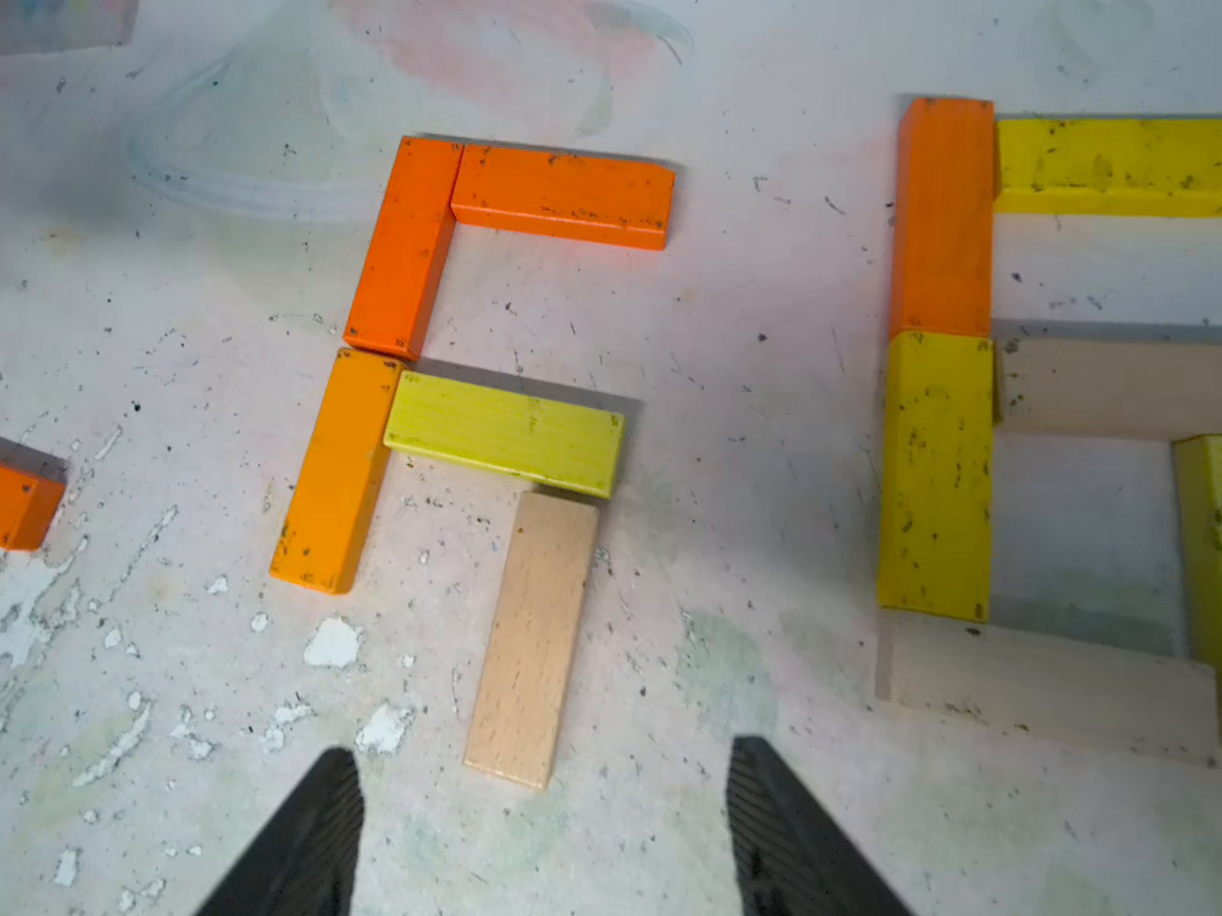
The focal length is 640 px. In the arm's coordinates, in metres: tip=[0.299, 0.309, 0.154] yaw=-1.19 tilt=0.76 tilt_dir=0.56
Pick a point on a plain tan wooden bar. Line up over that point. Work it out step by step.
Plain tan wooden bar: at (530, 637)
Spot straight below the gripper: (597, 671)
Error right in the picture ≈ -0.022 m
Error up in the picture ≈ 0.011 m
Picture right, in the arm's axes = (cos(yaw), sin(yaw)) = (cos(-1.19), sin(-1.19)) = (0.372, -0.928)
Picture up, in the arm's axes = (-sin(yaw), cos(yaw)) = (0.928, 0.372)
Move = error right * picture right + error up * picture up = -0.022 * (0.372, -0.928) + 0.011 * (0.928, 0.372) = (0.002, 0.025) m
New position = tip + move = (0.299, 0.309) + (0.002, 0.025) = (0.301, 0.334) m
Length of the move = sqrt(0.002^2 + 0.025^2) = 0.025 m
Lined up already (within 0.02 m)? 0.025 >= 0.02, so no
